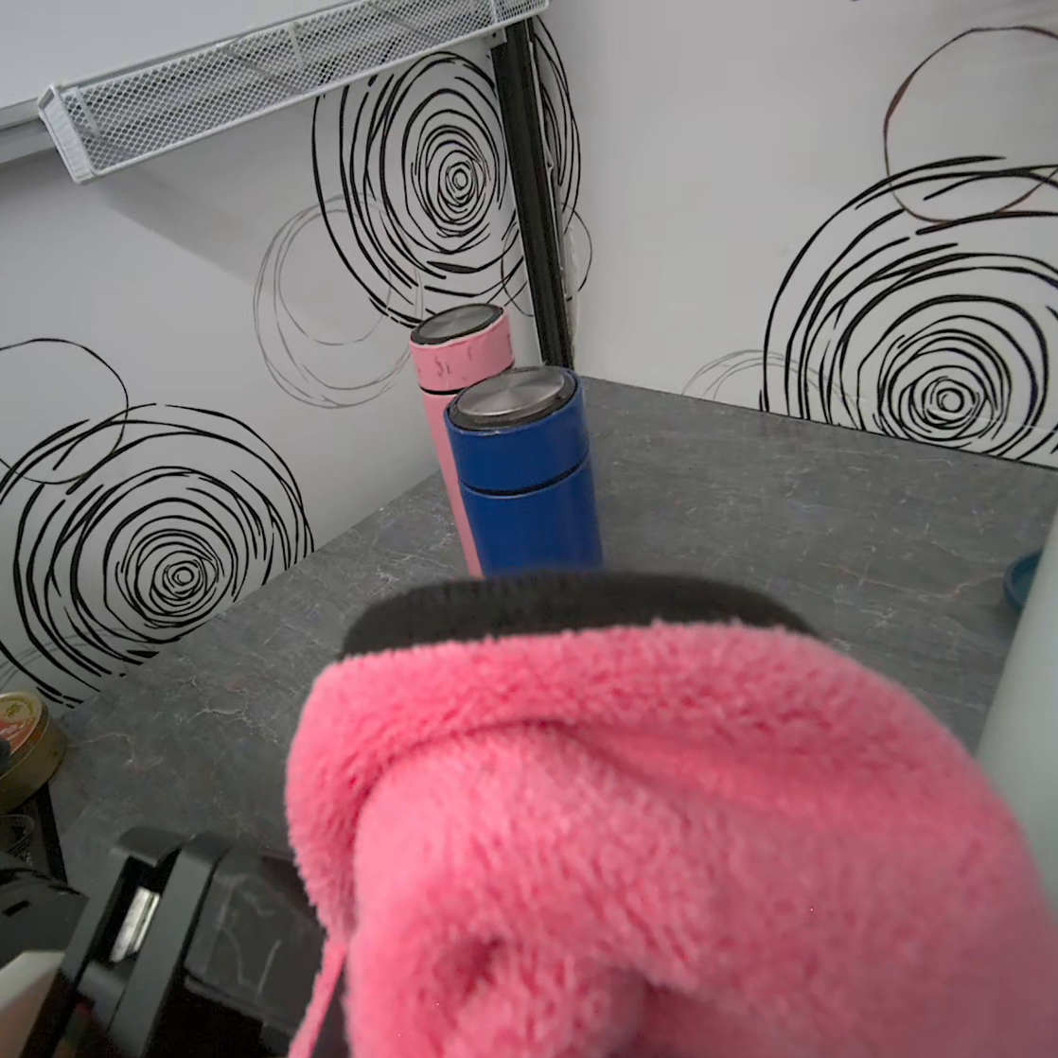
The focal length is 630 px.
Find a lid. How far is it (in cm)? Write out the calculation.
Position in the image: (520, 396)
Edges: (450, 419), (573, 378)
Size in pixels = √((573 - 450)² + (419 - 378)²) = 130 px
True size ≈ 5.7 cm
Depth = focal length × true size / size in pixels = 630 × 5.7 / 130 = 27.6 cm
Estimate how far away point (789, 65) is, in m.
0.523
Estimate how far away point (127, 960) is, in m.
0.110
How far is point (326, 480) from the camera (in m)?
0.729
